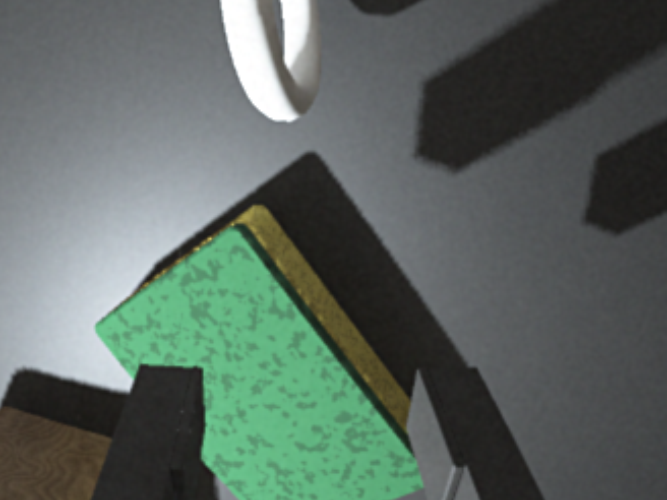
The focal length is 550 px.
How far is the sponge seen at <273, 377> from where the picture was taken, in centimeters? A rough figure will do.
18 cm
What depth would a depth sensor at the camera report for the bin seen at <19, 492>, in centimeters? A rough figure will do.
20 cm
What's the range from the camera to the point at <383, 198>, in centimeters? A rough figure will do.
18 cm
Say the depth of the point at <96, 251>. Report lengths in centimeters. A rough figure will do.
20 cm
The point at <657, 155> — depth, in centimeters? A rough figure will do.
16 cm
